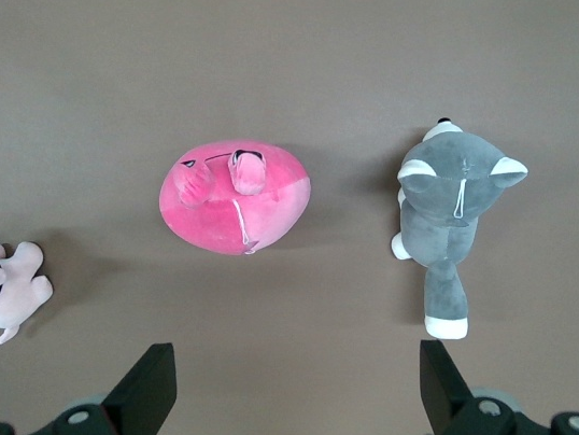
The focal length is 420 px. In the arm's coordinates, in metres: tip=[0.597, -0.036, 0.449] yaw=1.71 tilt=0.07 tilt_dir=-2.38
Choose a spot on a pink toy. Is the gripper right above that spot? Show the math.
Pink toy: at (238, 201)
Going straight down, the gripper lands at: (327, 219)
Error right in the image ≈ -0.097 m
Error up in the image ≈ 0.038 m
Image right, in the arm's axes = (cos(yaw), sin(yaw)) = (cos(1.71), sin(1.71)) = (-0.139, 0.990)
Image up, in the arm's axes = (-sin(yaw), cos(yaw)) = (-0.990, -0.139)
Move = error right · image right + error up · image up = -0.097 · (-0.139, 0.990) + 0.038 · (-0.990, -0.139) = (-0.024, -0.101) m
Goal = tip + move = (0.597, -0.036) + (-0.024, -0.101) = (0.573, -0.137) m
Length of the move = √((-0.024)² + (-0.101)²) = 0.104 m
Lined up (within 0.02 m)? 0.104 ≥ 0.02, so no
